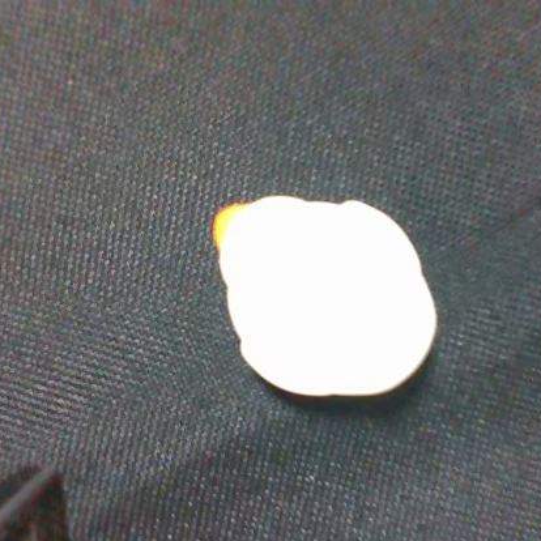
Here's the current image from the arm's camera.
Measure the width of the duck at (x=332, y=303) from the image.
Approx. 4.5 cm.
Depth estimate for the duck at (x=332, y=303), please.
Approx. 17.5 cm.
